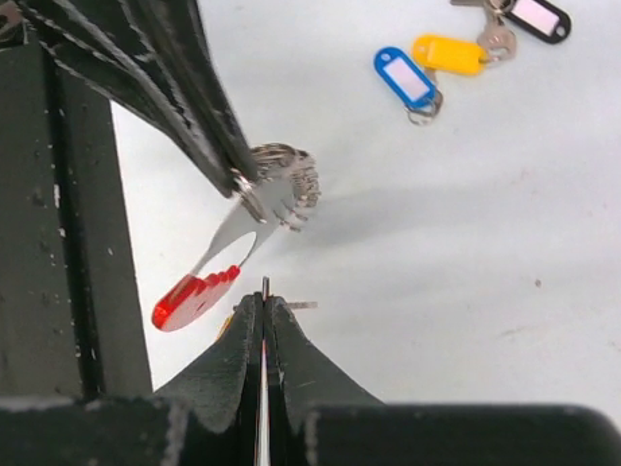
If the robot shifts sideways to the camera's right, does it go away from or toward the yellow-tagged key at column 438, row 53? Toward
Turned upside down by a half turn, would the image show the yellow-tagged key at column 438, row 53 in its right half? No
